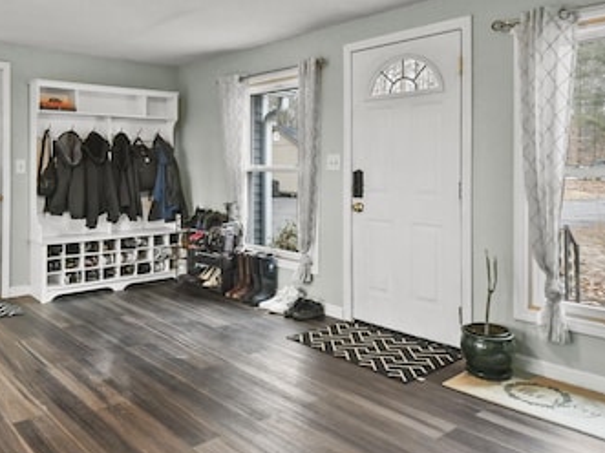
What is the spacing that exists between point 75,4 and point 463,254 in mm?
3249

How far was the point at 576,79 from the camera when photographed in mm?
3307

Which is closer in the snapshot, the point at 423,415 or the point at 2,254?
the point at 423,415

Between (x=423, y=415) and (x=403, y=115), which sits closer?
(x=423, y=415)

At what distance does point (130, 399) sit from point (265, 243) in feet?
8.83

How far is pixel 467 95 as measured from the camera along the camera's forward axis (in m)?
3.64

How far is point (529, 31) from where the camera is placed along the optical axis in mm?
3243

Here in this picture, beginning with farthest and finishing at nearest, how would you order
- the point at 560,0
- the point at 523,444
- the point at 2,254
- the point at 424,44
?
the point at 2,254, the point at 424,44, the point at 560,0, the point at 523,444

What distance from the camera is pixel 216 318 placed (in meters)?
4.34

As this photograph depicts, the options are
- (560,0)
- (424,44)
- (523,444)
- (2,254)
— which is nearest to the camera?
(523,444)

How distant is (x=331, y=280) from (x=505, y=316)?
4.55 feet

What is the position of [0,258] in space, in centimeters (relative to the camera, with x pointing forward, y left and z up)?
(451, 284, -31)

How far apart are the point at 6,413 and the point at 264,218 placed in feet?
10.5

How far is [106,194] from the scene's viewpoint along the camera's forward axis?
5.04 metres

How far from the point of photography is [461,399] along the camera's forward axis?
3.14m

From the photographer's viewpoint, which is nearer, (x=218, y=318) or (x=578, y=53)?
(x=578, y=53)

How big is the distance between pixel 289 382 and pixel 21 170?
3280 millimetres

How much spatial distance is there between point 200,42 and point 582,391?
3.87 metres

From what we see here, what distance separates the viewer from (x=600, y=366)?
3.32 metres

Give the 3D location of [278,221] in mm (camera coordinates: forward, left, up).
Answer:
(5272, 273, 61)

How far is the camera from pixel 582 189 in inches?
134

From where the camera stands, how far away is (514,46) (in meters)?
3.38

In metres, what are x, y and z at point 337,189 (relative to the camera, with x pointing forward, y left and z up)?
(4.46, -0.26, 0.33)
